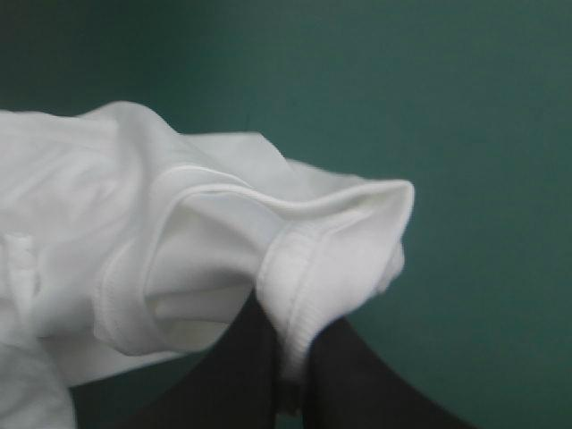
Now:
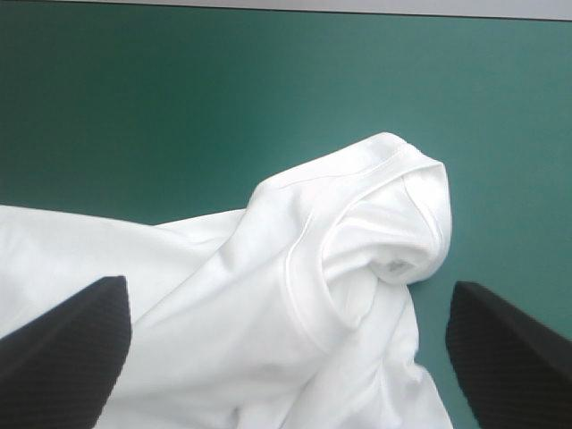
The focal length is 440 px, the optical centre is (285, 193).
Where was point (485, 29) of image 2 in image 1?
out of view
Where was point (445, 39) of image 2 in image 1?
out of view
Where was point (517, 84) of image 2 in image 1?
out of view
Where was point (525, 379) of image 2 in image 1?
on the gripper
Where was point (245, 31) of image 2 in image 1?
out of view
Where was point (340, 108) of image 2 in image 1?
out of view
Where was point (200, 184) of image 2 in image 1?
out of view
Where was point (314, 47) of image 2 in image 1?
out of view
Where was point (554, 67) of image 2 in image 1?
out of view
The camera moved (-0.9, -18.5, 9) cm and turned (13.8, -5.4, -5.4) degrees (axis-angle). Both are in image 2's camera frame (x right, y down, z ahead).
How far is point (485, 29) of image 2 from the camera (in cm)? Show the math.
Match in image 1: out of view, so can't triangulate
Estimated depth ≈ 35.5 cm
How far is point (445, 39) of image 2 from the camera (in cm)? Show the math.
Match in image 1: out of view, so can't triangulate
Estimated depth ≈ 35.6 cm
